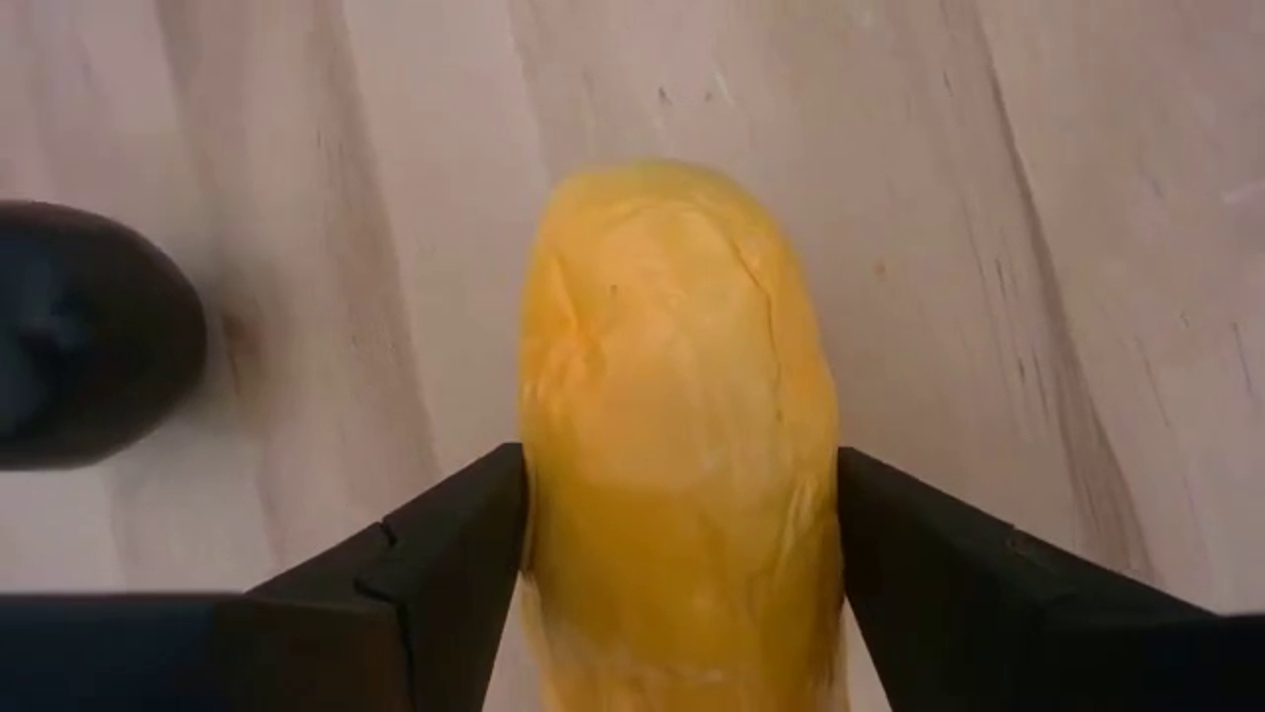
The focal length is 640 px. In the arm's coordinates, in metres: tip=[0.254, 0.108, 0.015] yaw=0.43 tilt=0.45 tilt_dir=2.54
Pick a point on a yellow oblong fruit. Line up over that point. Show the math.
Yellow oblong fruit: at (682, 564)
Where the gripper would land: (689, 469)
Error right in the image: about 0.002 m
Error up in the image: about -0.011 m
Image right, in the arm's axes = (cos(yaw), sin(yaw)) = (cos(0.43), sin(0.43)) = (0.909, 0.417)
Image up, in the arm's axes = (-sin(yaw), cos(yaw)) = (-0.417, 0.909)
Move = error right * image right + error up * image up = 0.002 * (0.909, 0.417) + (-0.011) * (-0.417, 0.909) = (0.006, -0.009) m
Goal = tip + move = (0.254, 0.108) + (0.006, -0.009) = (0.260, 0.099) m
Length of the move = sqrt(0.006^2 + (-0.009)^2) = 0.011 m
Lined up already (within 0.02 m)? 0.011 < 0.02, so yes
